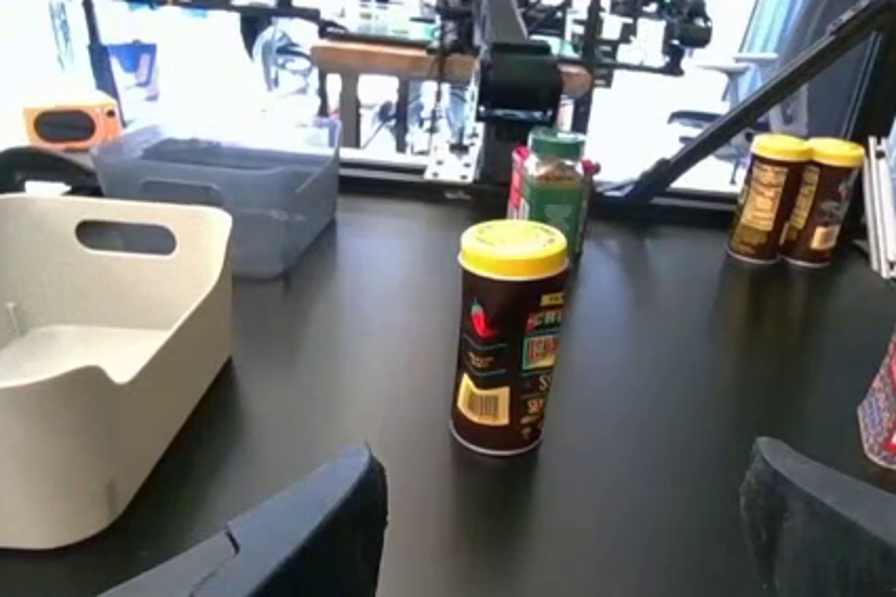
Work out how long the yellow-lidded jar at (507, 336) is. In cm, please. I make the yellow-lidded jar at (507, 336) about 12.4 centimetres.
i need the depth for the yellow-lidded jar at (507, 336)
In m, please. 0.326 metres or so.
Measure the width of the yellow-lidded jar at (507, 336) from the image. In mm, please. roughly 49 millimetres
